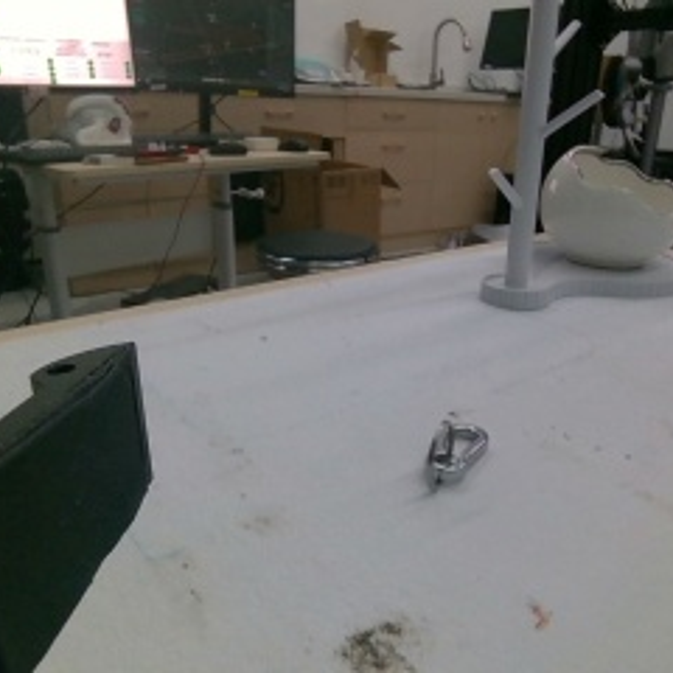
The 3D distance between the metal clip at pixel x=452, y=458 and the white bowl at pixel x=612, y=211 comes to three hundred forty-nine millimetres.
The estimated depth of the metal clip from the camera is two hundred eighty-five millimetres.
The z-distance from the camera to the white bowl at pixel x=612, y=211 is five hundred thirty-eight millimetres.
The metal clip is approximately twenty-two millimetres in width.
